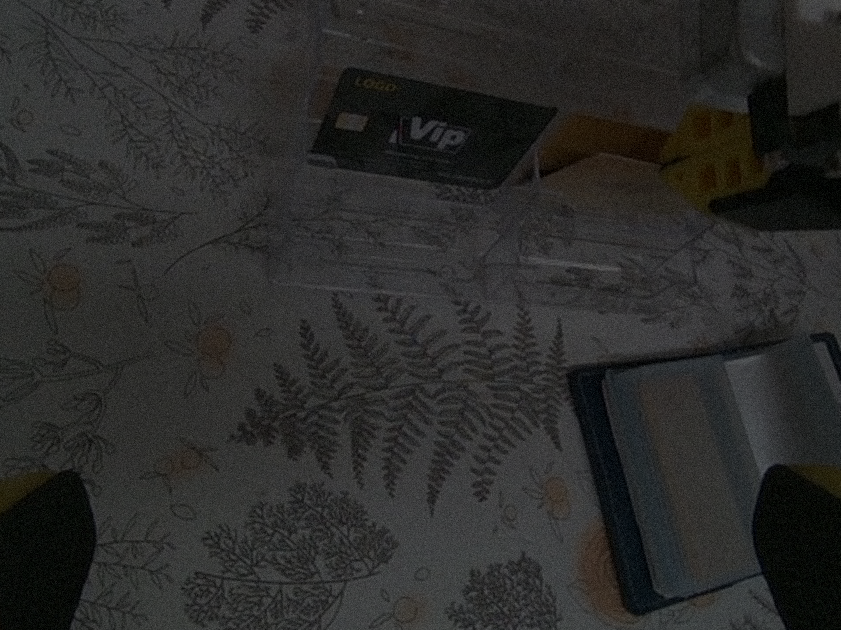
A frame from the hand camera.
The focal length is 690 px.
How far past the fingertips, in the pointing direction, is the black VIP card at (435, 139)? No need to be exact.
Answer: 8 inches
